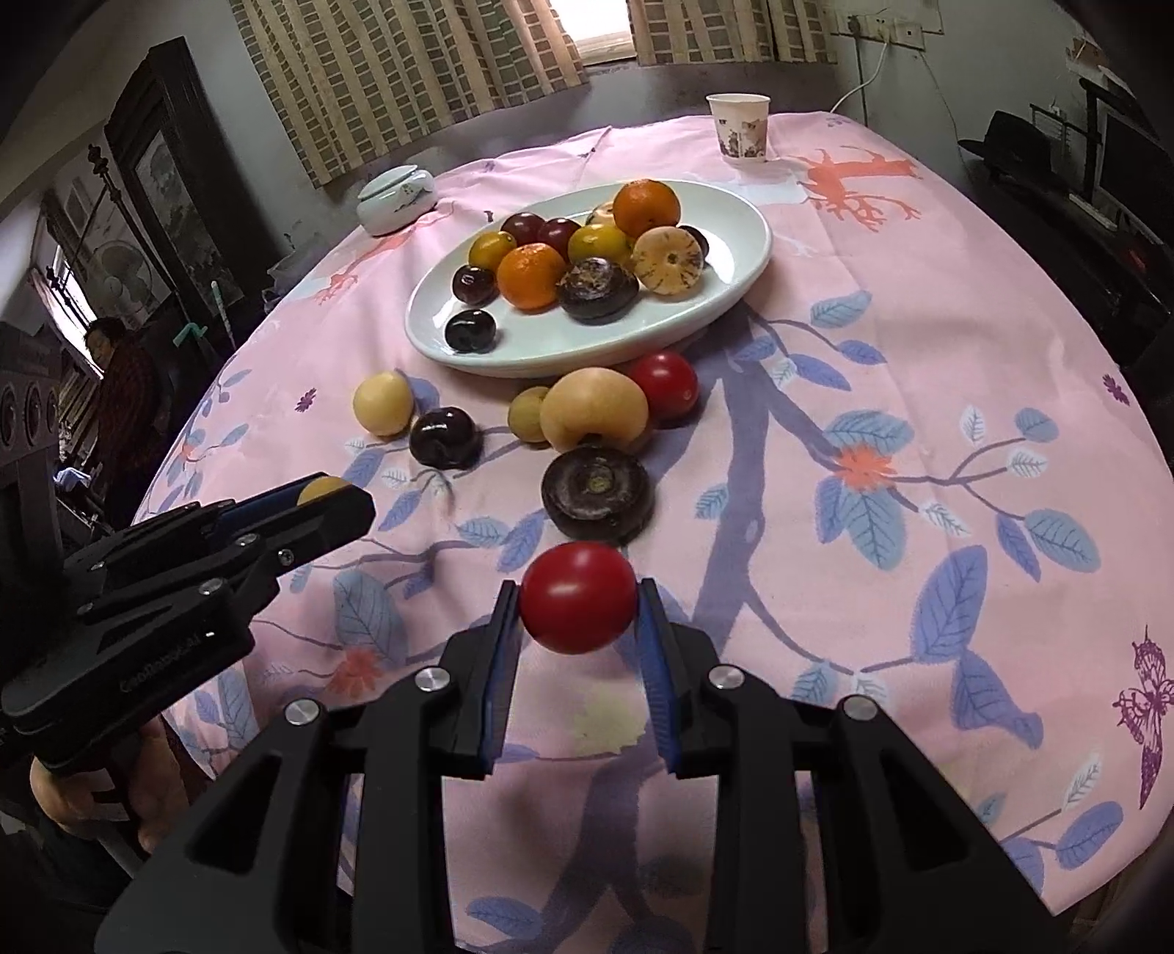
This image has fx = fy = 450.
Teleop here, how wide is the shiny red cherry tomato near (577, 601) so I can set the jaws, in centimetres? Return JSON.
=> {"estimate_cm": 2.9}
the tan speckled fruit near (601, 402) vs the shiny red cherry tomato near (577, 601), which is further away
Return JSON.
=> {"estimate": "tan speckled fruit"}
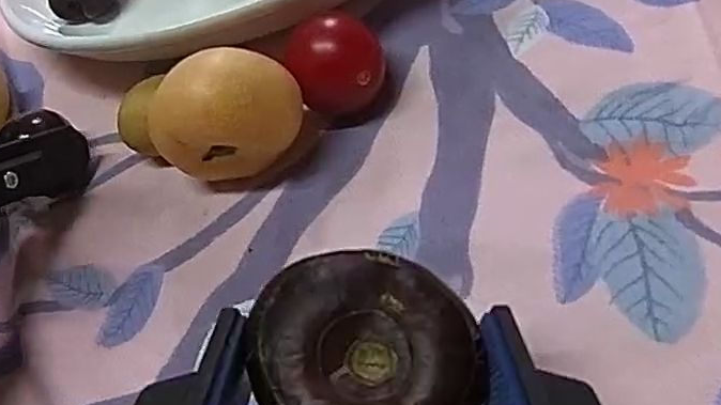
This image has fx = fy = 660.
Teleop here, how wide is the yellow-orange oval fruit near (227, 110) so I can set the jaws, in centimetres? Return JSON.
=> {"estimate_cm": 4.4}
